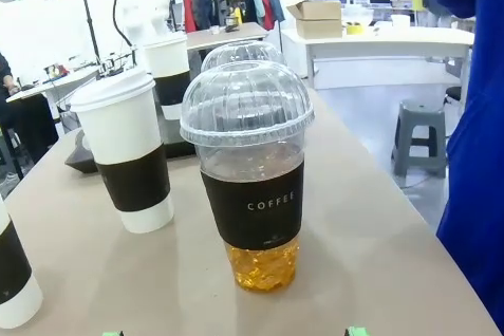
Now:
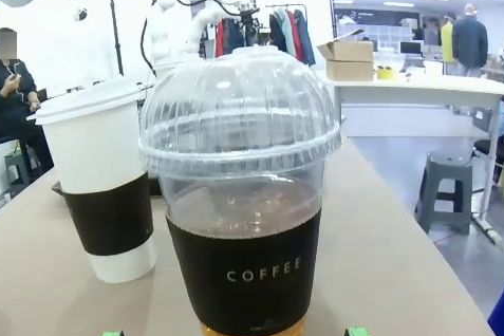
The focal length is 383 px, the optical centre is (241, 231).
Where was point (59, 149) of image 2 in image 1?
[92, 131]
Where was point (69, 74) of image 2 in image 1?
[43, 53]
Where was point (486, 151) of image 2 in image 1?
[458, 97]
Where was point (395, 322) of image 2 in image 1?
[365, 241]
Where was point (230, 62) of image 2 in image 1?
[242, 71]
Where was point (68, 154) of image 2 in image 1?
[99, 135]
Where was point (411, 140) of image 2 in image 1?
[384, 88]
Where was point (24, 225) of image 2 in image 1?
[45, 198]
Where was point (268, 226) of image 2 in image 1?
[270, 173]
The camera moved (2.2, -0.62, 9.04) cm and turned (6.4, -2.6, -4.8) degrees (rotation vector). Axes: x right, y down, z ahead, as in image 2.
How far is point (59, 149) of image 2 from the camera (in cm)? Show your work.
In image 1: (92, 131)
Lens distortion: too large to triangulate
Depth ≈ 26.4 cm
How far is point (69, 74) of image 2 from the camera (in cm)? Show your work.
In image 1: (43, 53)
Lens distortion: too large to triangulate
Depth ≈ 228.8 cm
